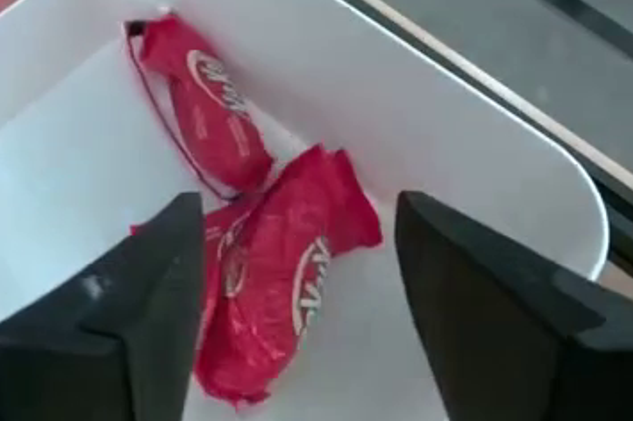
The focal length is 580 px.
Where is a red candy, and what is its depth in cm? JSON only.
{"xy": [312, 218], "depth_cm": 19.3}
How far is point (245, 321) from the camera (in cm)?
17.7
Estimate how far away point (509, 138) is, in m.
0.159
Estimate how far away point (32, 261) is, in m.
0.210
